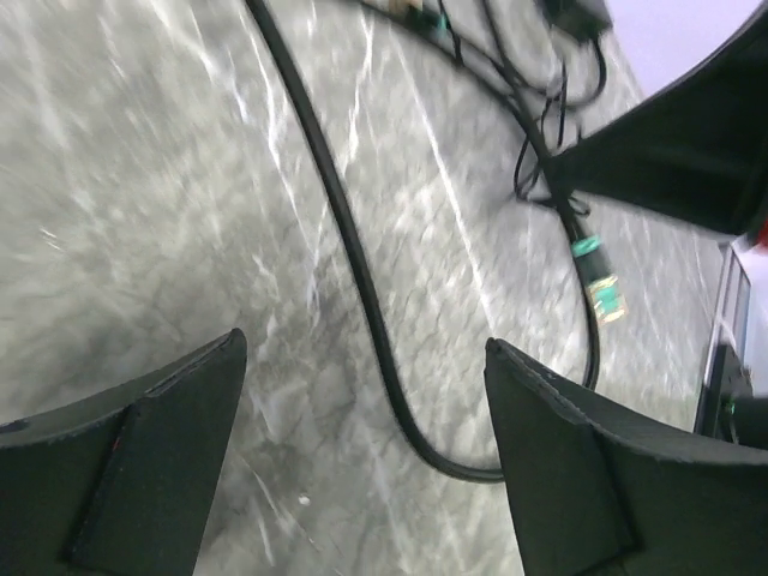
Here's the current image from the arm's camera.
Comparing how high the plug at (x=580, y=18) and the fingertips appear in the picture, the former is higher.
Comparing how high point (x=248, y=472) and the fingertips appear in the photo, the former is lower.
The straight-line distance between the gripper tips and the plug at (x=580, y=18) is 41 cm.
